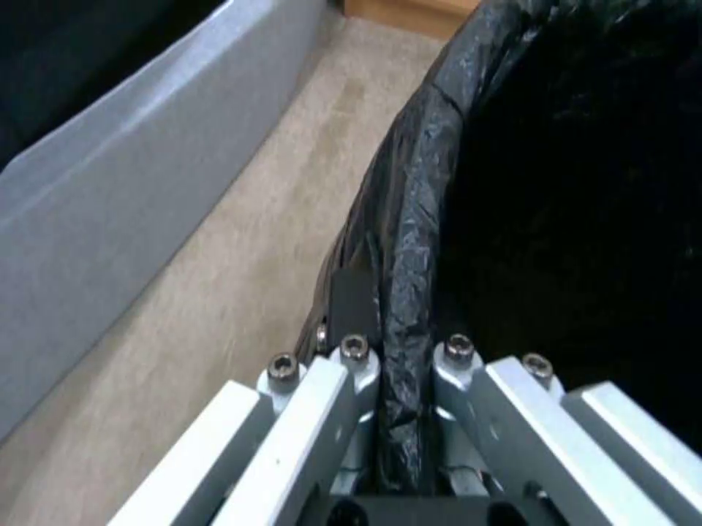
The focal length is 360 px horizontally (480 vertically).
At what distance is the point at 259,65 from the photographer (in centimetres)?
53.2

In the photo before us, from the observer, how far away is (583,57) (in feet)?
0.50

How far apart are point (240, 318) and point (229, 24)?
0.962 feet

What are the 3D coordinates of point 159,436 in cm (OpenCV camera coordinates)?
(-21.5, 14.6, 39.5)

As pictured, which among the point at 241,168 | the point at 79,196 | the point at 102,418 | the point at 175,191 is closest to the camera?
the point at 79,196

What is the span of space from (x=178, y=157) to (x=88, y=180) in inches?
4.23

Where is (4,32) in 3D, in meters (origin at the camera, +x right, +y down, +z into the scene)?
(-0.278, -0.138, 0.283)

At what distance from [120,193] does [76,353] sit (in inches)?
6.12

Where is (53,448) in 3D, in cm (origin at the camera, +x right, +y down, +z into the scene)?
(-32.3, 15.2, 38.2)

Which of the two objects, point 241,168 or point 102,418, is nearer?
point 102,418

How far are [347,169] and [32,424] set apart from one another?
48.4cm

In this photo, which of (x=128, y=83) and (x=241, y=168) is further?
(x=241, y=168)

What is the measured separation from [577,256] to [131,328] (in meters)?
0.48

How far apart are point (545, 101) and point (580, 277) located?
0.316 ft

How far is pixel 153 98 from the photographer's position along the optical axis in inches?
15.54

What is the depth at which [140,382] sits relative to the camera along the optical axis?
0.42 meters

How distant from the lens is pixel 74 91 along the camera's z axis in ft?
1.16

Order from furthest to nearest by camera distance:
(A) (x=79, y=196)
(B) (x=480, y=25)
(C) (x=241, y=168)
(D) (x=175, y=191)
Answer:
(C) (x=241, y=168)
(D) (x=175, y=191)
(A) (x=79, y=196)
(B) (x=480, y=25)

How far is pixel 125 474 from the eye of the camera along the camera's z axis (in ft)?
1.23

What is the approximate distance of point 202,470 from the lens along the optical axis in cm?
6.5

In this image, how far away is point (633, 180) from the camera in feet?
0.60

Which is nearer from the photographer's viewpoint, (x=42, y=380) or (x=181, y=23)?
(x=42, y=380)

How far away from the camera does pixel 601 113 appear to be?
0.17 metres
